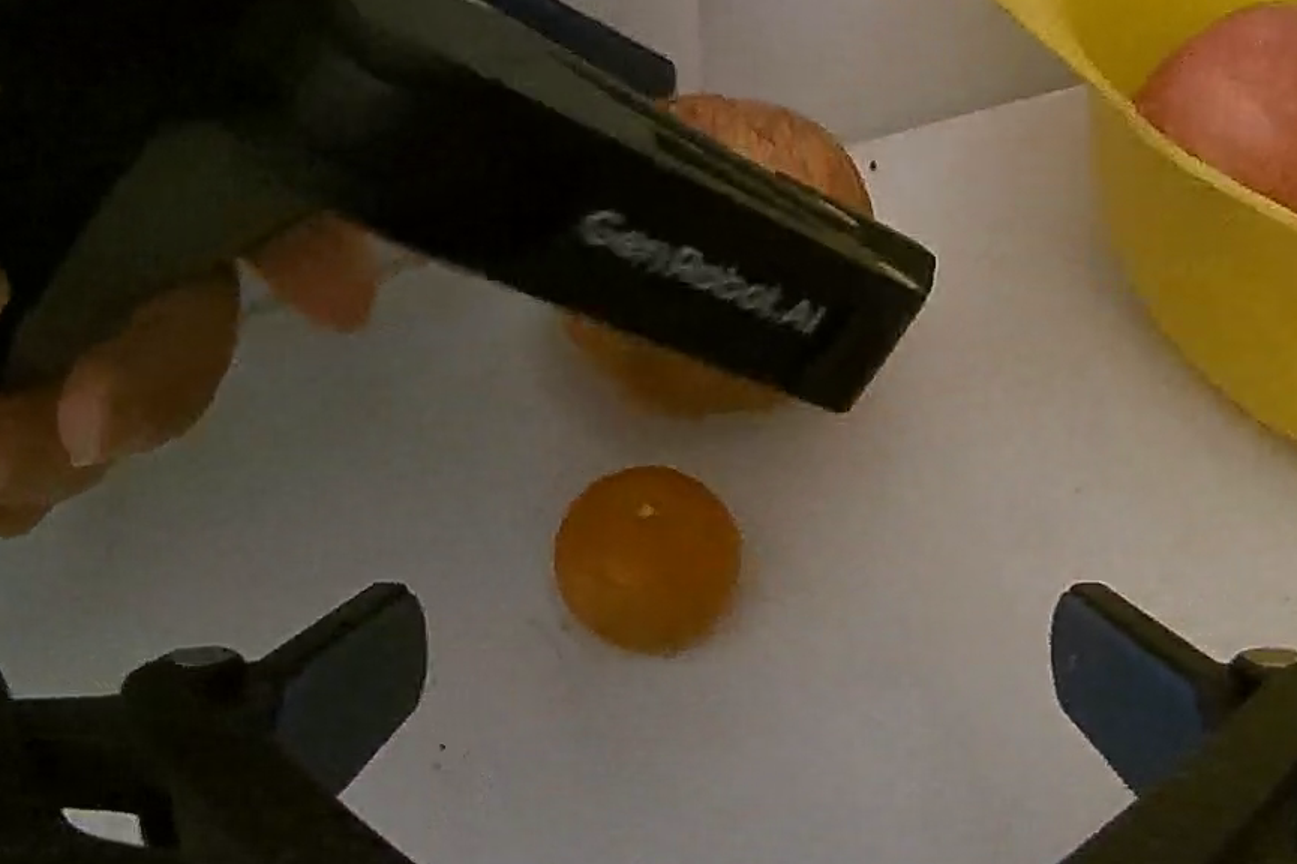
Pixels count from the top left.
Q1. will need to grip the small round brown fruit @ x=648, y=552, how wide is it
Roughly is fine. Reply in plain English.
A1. To grasp the small round brown fruit @ x=648, y=552, the gripper must open about 29 mm.

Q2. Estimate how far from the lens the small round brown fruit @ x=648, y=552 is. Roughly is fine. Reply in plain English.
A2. Judging by eye, the small round brown fruit @ x=648, y=552 is 169 mm from the camera.

